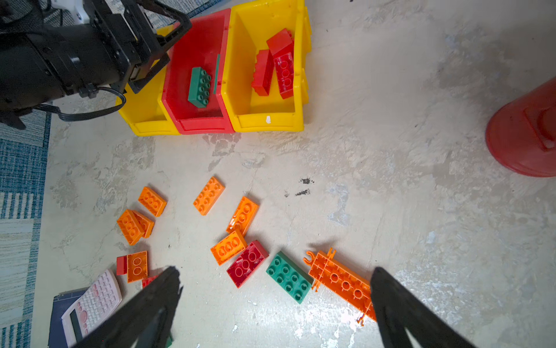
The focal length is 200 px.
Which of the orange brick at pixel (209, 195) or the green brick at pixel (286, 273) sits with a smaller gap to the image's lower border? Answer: the green brick
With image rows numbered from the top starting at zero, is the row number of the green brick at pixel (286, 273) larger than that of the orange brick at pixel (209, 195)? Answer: yes
